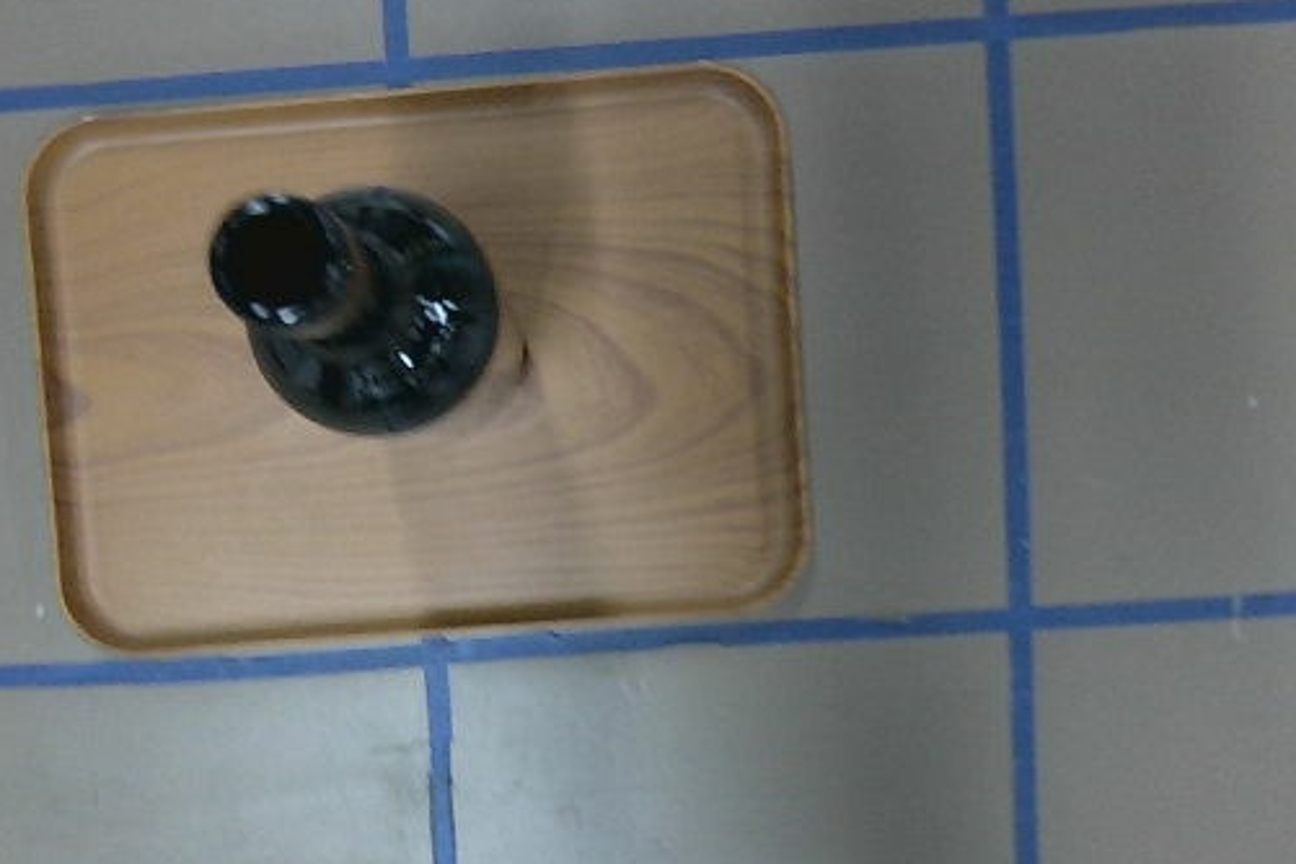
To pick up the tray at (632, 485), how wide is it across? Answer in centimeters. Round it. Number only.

22

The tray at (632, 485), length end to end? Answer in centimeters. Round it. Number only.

31

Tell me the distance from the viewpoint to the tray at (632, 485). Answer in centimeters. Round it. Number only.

49

